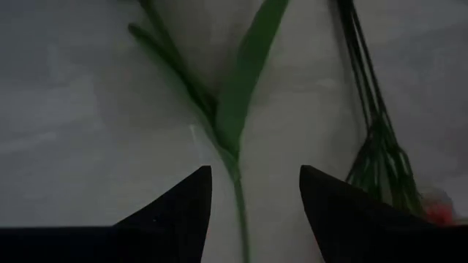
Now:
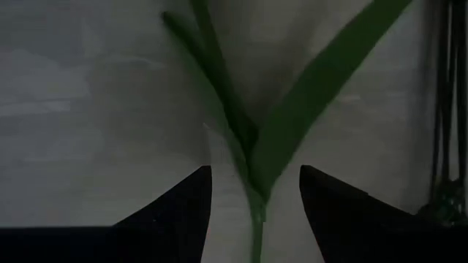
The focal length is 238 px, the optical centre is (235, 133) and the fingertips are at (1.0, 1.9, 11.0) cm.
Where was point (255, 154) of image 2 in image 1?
[218, 120]
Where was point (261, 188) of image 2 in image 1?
[230, 148]
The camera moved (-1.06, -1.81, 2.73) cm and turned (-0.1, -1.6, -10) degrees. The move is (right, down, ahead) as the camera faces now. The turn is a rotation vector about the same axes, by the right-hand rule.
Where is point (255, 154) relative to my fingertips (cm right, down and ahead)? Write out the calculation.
Same point in image 1: (218, 120)
Lens distortion: small
With the camera's turn undone = (218, 120) rotated by (0.1, 1.6, 10) degrees = (227, 117)
Disparity in y = 117 - 154 = -37 px
Pixels from centre = 117 - 133 = -16 px
Depth = (focal length * move down - pixels from centre * move ahead) / disparity = (238 * (-1.81) - (-16) * 2.73) / (-37) = (-430.78 - (-43.68)) / (-37) = -387.1 / (-37) = 10.5 cm
Right of the camera = (x - centre x) * depth / focal length = (255 - 235) * 10.5 / 238 = 0.9 cm
Down from the camera = (y - centre y) * depth / focal length = (154 - 133) * 10.5 / 238 = 0.9 cm
Offset = (right, down, depth) - fingertips = (0.9, 0.9, 10.5) - (1.0, 1.9, 11.0) = (-0.1, -1.0, -0.5) cm
Would the fingertips close on that exact spot? maybe
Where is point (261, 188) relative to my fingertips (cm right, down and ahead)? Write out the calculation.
Same point in image 1: (230, 148)
Lens distortion: small
With the camera's turn undone = (230, 148) rotated by (0.1, 1.6, 10) degrees = (234, 147)
Disparity in y = 147 - 188 = -41 px
Pixels from centre = 147 - 133 = 14 px
Depth = (focal length * move down - pixels from centre * move ahead) / disparity = (238 * (-1.81) - 14 * 2.73) / (-41) = (-430.78 - 38.22) / (-41) = -469 / (-41) = 11.4 cm
Right of the camera = (x - centre x) * depth / focal length = (261 - 235) * 11.4 / 238 = 1.2 cm
Down from the camera = (y - centre y) * depth / focal length = (188 - 133) * 11.4 / 238 = 2.6 cm
Offset = (right, down, depth) - fingertips = (1.2, 2.6, 11.4) - (1.0, 1.9, 11.0) = (0.2, 0.7, 0.4) cm
Would the fingertips close on that exact spot? yes
